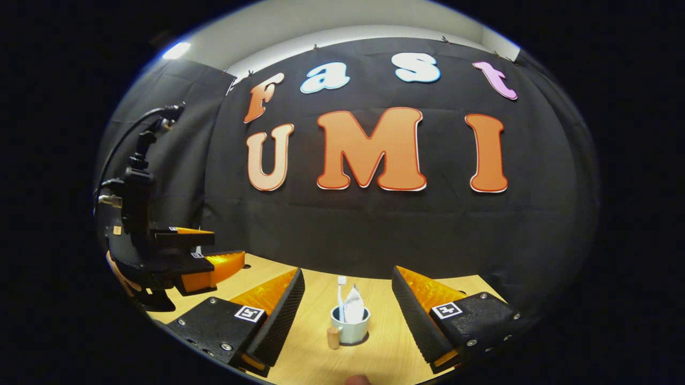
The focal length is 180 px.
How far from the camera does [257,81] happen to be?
74.3cm

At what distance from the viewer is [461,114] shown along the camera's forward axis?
1.343 feet

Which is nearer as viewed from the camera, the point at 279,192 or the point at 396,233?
the point at 396,233

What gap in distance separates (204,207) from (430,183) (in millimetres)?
1072

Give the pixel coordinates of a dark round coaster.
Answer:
[361,341]

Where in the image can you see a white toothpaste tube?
(355, 310)

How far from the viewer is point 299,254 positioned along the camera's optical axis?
2.129 feet

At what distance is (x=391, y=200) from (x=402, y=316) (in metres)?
0.393

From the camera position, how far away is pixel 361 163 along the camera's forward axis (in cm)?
53.3

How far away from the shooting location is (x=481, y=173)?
39.9cm

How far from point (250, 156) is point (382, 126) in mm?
619

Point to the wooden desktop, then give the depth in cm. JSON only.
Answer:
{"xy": [316, 305], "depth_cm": 39.7}

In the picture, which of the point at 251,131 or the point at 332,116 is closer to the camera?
the point at 332,116

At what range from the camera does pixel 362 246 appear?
0.564 meters

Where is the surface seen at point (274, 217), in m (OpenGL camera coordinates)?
(-0.290, -0.094, -0.671)

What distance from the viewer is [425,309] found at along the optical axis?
7.2 centimetres

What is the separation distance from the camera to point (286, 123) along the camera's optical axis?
0.638 metres

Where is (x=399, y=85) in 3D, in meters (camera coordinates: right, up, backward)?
(0.208, 0.482, -0.484)

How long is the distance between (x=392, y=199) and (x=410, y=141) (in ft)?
0.705

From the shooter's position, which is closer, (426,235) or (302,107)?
(426,235)
